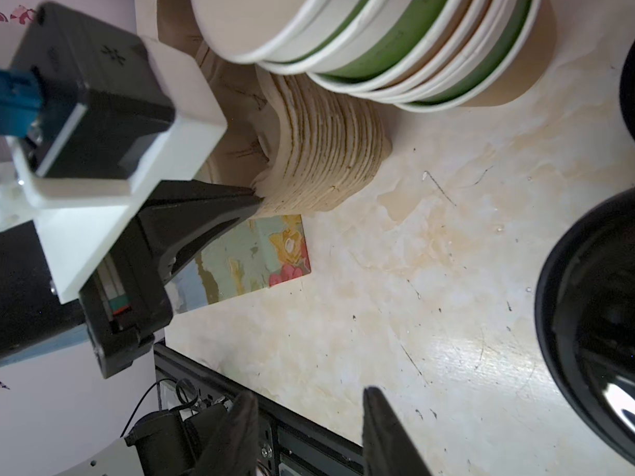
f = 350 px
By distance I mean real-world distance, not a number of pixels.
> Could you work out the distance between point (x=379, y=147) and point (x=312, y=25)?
about 16.9 cm
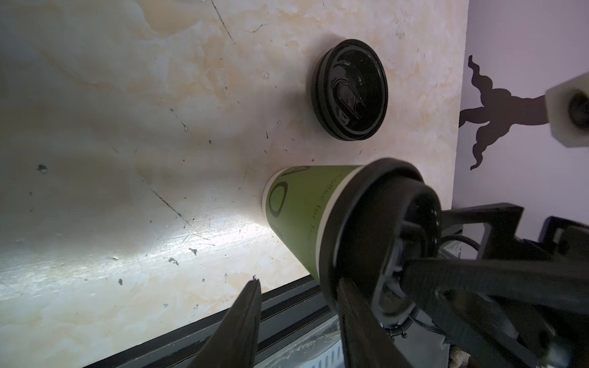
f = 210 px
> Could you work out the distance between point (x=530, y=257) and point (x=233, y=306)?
about 19.0 cm
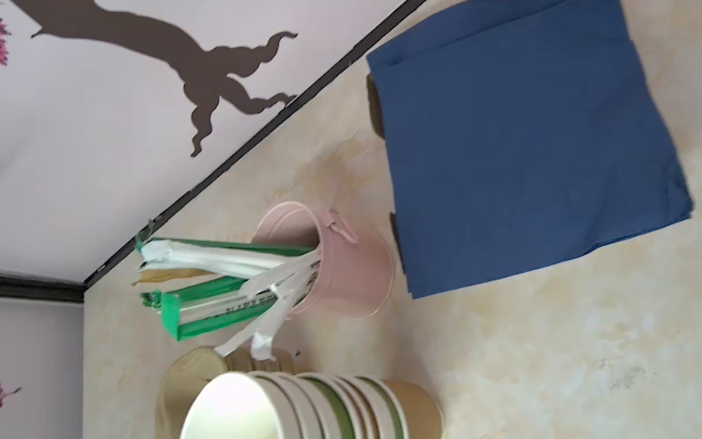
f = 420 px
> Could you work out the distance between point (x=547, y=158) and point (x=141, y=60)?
about 48.2 cm
